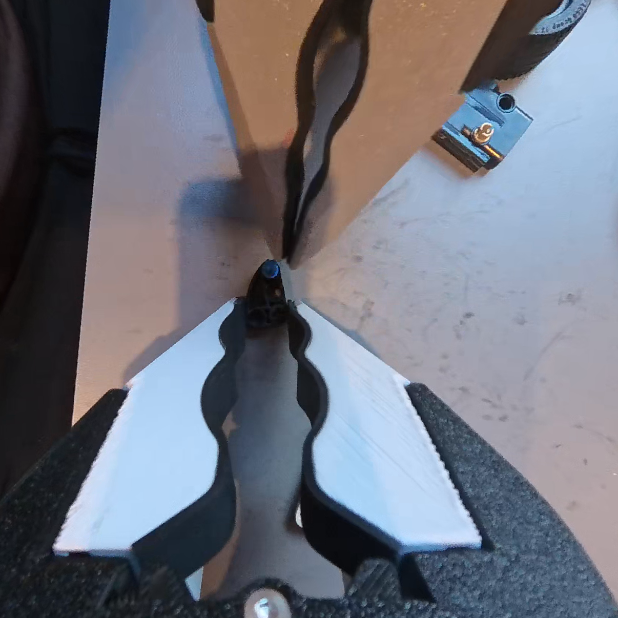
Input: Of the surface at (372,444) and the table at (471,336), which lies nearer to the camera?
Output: From the camera's viewpoint, the closer of the surface at (372,444) and the table at (471,336) is the surface at (372,444).
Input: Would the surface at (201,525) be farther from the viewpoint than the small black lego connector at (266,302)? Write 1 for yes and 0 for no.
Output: 0
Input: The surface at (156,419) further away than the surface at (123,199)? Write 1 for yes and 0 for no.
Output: 0
